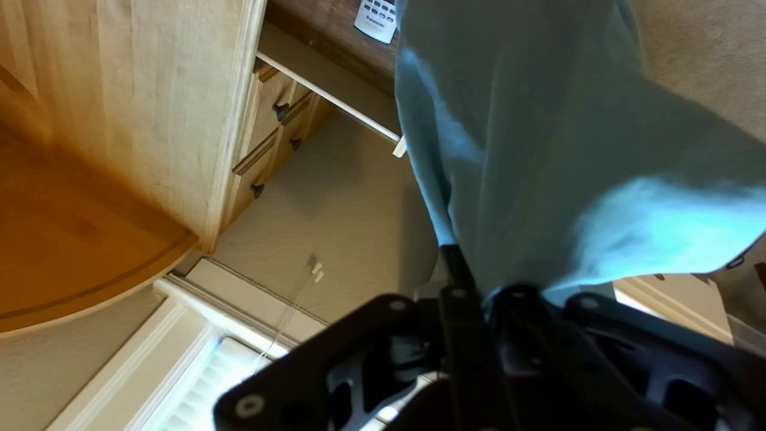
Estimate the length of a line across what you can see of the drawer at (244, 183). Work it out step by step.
Actual size ≈ 16.9 cm
Opposite edges: (227, 212), (277, 130)
Size in the image = √((277 - 227)² + (212 - 130)²) = 96 px
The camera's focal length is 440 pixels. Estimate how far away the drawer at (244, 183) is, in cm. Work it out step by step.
Distance from the camera = focal length × actual size / size in the image = 440 × 16.9 / 96 = 77.5 cm
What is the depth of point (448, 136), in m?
0.15
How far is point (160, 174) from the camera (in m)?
0.69
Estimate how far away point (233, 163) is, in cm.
66.4
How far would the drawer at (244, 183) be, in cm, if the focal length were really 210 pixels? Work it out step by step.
Distance from the camera = focal length × actual size / size in the image = 210 × 16.9 / 96 = 37.0 cm
